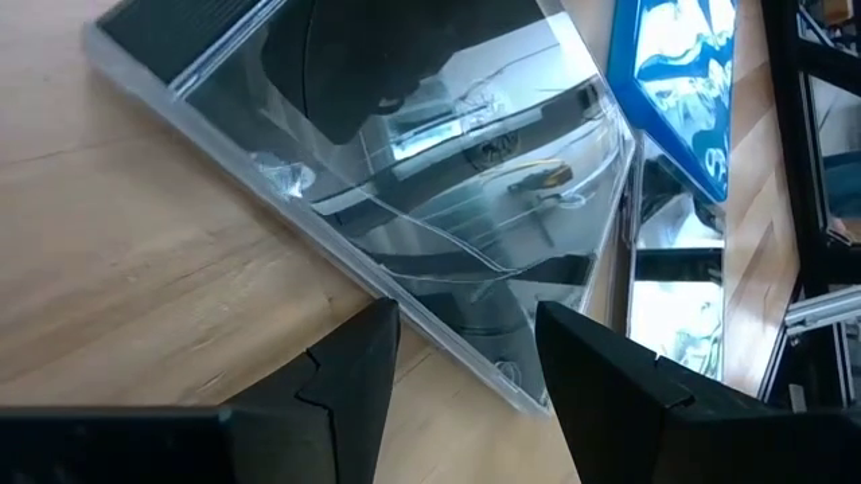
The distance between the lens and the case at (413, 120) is 4 in.
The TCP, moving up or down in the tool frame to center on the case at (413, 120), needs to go 2 in up.
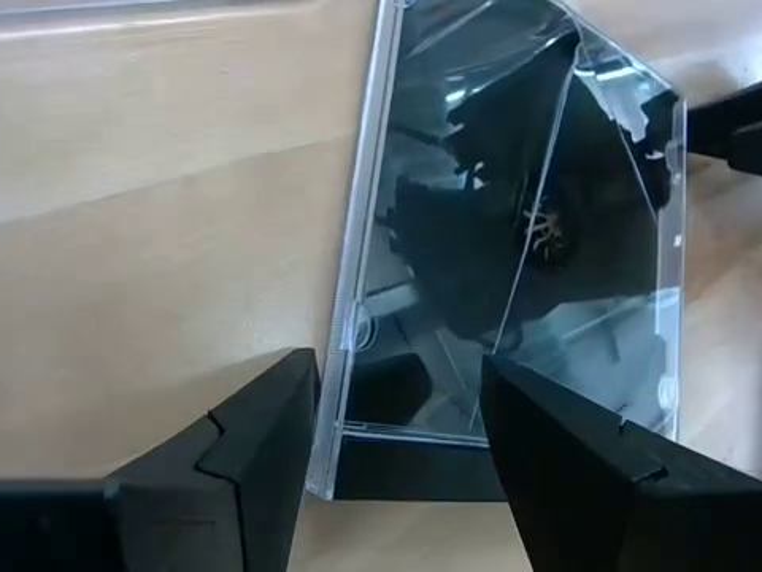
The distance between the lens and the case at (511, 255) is 6 in.
